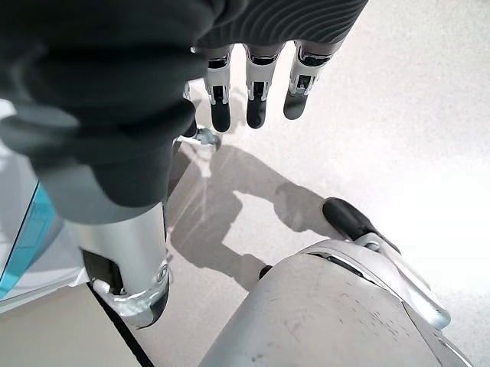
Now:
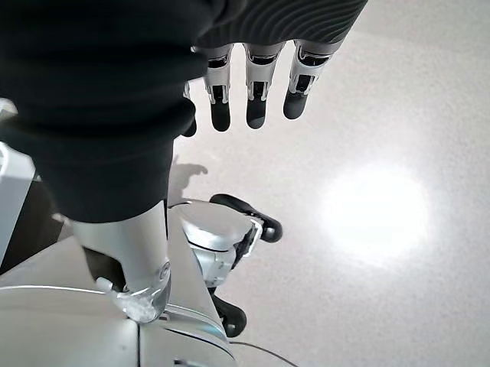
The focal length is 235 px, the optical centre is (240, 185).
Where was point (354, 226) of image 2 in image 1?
[485, 285]
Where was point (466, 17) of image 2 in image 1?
out of view
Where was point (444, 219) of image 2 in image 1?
out of view
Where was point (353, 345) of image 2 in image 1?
out of view
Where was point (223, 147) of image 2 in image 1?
[356, 146]
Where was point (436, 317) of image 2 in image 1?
out of view
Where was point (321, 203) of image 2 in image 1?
[456, 247]
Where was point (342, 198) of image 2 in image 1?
[486, 251]
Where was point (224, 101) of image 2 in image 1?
on the gripper
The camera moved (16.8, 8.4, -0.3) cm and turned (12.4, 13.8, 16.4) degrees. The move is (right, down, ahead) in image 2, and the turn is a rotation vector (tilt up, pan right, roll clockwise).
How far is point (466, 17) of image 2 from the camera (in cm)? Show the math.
Same point in image 1: out of view, so can't triangulate
Estimated depth ≈ 55.5 cm
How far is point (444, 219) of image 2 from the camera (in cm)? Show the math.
Same point in image 1: out of view, so can't triangulate
Estimated depth ≈ 50.9 cm
